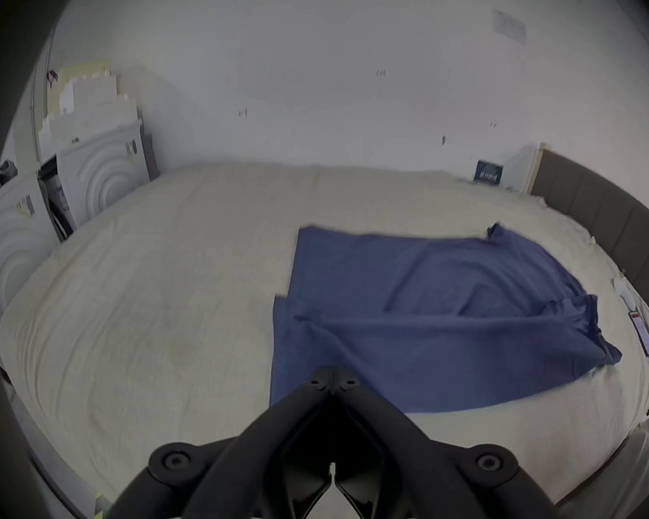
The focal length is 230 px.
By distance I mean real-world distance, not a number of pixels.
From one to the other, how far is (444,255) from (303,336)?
1.030ft

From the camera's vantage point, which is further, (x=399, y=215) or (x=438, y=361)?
(x=399, y=215)

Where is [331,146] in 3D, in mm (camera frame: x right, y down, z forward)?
(29, -543, 1016)

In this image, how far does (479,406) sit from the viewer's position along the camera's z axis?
186 mm

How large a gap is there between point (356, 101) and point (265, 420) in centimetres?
114.0

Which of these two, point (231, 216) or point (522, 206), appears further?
point (522, 206)

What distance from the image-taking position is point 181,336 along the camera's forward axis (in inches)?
10.18

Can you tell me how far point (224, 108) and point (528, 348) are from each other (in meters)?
1.391

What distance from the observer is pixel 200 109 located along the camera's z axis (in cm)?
91.7

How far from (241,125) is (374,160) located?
68.4 centimetres

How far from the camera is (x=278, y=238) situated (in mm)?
443

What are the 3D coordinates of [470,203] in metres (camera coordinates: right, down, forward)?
(0.487, -0.192, 0.652)

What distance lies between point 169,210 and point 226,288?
1.421 feet

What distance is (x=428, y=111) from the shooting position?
862mm

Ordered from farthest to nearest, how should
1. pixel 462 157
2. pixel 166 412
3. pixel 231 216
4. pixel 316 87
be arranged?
1. pixel 462 157
2. pixel 316 87
3. pixel 231 216
4. pixel 166 412

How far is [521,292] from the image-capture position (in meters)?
0.330

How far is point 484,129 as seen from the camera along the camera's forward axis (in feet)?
2.794

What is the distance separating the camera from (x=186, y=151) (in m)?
1.055

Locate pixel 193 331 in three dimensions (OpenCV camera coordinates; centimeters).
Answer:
(-17.7, 9.5, 26.8)

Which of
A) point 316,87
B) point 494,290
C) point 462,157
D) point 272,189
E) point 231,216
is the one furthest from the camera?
point 462,157

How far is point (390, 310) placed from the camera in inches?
11.98

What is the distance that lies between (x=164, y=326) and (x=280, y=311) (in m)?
0.175

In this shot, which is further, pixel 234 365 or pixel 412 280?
pixel 412 280
